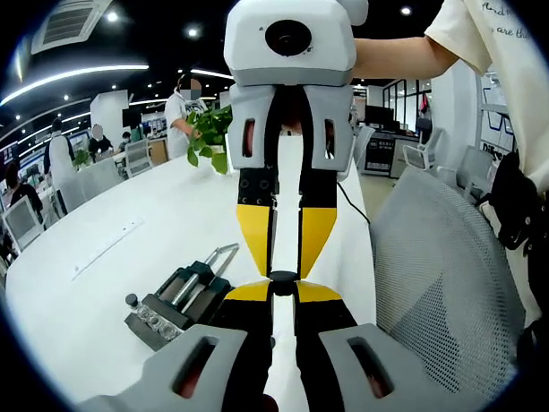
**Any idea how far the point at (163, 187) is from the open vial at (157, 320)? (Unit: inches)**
25.7 in.

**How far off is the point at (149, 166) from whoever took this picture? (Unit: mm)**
2322 mm.

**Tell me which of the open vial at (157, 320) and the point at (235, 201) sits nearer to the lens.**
The open vial at (157, 320).

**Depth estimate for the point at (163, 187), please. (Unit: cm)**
68.7 cm.

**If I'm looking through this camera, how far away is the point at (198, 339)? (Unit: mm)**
52 mm.

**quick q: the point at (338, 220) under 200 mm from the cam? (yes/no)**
No.

